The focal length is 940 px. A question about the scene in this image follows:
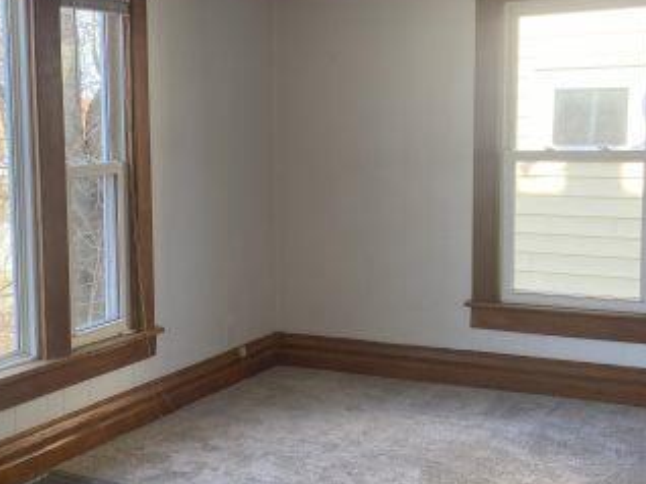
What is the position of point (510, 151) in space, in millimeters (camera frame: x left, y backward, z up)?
(-997, -5081, 483)

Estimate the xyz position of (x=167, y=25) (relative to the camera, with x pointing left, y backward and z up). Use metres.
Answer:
(0.78, -4.65, 1.08)

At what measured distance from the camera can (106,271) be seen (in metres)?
4.42

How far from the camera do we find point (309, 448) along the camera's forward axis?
4.26 meters

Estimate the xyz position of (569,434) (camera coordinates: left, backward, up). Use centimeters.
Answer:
(-115, -448, -89)

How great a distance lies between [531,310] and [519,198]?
23.5 inches

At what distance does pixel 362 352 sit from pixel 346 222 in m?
0.77

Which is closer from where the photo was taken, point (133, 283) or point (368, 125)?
point (133, 283)

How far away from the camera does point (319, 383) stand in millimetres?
5354

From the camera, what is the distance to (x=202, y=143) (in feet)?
16.4

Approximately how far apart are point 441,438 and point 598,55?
2.07 m

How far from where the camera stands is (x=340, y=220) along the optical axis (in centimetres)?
558

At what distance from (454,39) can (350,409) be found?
2.06 meters

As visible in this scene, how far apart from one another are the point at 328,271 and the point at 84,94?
6.57 feet

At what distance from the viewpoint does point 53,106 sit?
3.90 metres

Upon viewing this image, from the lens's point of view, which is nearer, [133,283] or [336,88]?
[133,283]

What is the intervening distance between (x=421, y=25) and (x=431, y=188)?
2.95 ft

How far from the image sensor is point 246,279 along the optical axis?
18.0ft

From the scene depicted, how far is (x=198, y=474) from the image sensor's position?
154 inches

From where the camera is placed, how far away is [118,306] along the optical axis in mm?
4491

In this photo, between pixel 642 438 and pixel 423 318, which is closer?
pixel 642 438
